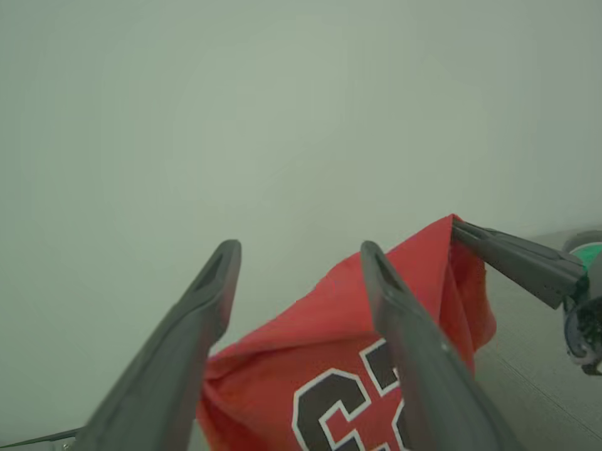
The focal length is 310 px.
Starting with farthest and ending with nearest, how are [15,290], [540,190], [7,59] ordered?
1. [540,190]
2. [15,290]
3. [7,59]

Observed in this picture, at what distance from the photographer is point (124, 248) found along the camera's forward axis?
0.554m

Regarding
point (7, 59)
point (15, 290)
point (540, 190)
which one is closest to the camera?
point (7, 59)

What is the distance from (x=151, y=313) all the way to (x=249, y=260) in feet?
0.747

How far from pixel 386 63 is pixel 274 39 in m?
0.233

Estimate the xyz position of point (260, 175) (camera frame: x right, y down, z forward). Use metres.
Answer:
(-0.078, -0.098, 0.603)

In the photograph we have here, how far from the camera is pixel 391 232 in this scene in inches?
30.29

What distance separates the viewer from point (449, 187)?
79.1 centimetres

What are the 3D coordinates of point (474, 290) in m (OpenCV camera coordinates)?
(0.131, 0.049, 0.227)

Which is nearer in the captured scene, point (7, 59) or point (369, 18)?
point (7, 59)

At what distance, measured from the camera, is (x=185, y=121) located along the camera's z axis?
52.5 centimetres

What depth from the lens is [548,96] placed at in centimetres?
80.4

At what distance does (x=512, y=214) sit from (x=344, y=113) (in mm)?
653

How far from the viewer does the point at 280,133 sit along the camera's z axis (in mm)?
591

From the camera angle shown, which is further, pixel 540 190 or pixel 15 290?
pixel 540 190

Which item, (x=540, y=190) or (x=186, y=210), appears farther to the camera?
(x=540, y=190)

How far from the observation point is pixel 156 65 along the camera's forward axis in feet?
1.587

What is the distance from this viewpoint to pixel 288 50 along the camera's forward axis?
0.544 meters

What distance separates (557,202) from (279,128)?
97.1 cm

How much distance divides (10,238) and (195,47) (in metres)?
0.439

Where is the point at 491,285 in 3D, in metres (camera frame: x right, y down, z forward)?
(0.393, 0.123, 0.616)

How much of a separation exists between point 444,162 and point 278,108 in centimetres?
43.9

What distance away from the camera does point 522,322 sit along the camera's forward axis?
0.516 metres
